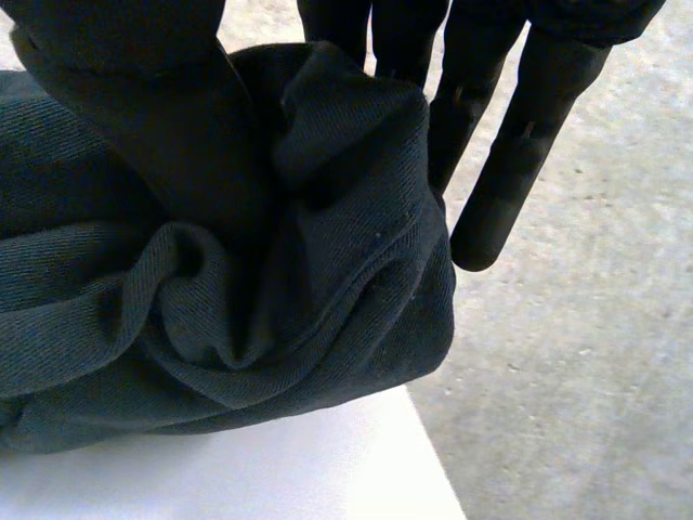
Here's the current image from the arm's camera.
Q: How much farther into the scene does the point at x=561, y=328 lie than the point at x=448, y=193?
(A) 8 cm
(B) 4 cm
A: (A) 8 cm
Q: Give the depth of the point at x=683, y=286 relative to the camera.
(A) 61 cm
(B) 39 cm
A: (A) 61 cm
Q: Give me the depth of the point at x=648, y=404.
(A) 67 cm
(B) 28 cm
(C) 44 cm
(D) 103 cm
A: (A) 67 cm
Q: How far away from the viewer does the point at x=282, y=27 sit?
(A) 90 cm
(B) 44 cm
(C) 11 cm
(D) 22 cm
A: (B) 44 cm
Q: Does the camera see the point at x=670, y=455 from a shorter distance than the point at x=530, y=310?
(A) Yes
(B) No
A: (B) No
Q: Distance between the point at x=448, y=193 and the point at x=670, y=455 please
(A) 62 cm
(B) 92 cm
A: (A) 62 cm
